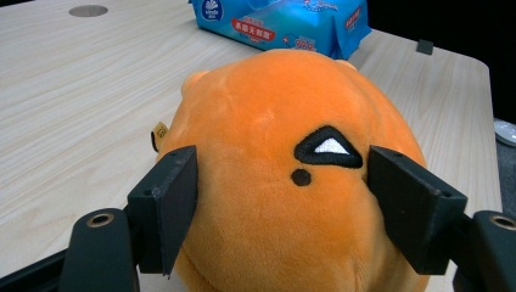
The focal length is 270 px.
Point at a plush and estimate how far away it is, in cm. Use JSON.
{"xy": [284, 116], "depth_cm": 8.9}
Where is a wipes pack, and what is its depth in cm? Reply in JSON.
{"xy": [323, 27], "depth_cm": 27.3}
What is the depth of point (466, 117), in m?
0.265
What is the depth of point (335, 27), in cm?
27.4
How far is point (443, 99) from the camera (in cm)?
28.6
